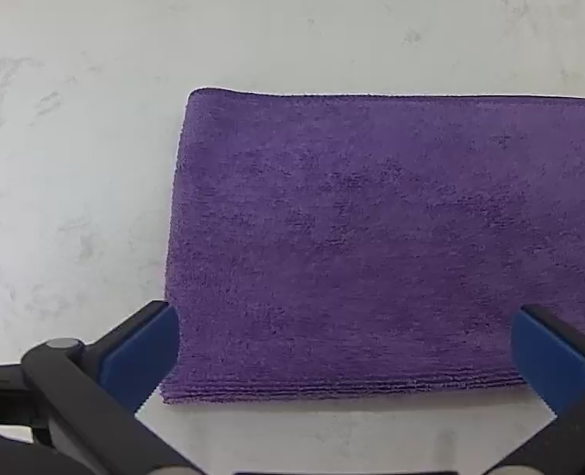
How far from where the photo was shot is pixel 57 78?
321 mm

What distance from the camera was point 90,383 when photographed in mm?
87

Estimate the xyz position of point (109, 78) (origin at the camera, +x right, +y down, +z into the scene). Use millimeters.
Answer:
(-108, -90, 317)

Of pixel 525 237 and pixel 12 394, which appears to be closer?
pixel 12 394

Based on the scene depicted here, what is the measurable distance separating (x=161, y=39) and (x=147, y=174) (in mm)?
96

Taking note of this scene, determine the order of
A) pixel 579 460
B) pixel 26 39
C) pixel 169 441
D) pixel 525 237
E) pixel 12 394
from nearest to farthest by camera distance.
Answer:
pixel 579 460
pixel 12 394
pixel 169 441
pixel 525 237
pixel 26 39

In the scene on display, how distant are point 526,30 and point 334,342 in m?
0.23

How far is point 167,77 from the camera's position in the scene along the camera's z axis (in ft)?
1.04

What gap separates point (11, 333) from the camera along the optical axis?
0.828 feet

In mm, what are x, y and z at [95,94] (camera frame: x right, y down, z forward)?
(-115, -80, 313)

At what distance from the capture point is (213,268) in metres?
0.25

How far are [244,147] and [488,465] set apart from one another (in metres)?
0.19

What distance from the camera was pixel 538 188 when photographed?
26.7 cm

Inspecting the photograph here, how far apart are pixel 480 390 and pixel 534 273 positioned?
60 millimetres

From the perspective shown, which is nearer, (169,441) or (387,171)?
(169,441)

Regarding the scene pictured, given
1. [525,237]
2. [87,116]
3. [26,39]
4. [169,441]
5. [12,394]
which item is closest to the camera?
[12,394]

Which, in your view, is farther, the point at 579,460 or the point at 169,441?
the point at 169,441

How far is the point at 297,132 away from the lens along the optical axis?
0.29 metres

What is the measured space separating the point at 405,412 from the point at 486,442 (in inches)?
1.46

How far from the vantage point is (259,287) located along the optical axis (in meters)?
0.25

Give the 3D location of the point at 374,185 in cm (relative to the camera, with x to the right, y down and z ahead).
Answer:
(3.9, -2.5, 27.2)

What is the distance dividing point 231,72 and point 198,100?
33mm

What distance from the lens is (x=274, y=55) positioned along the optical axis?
0.32m
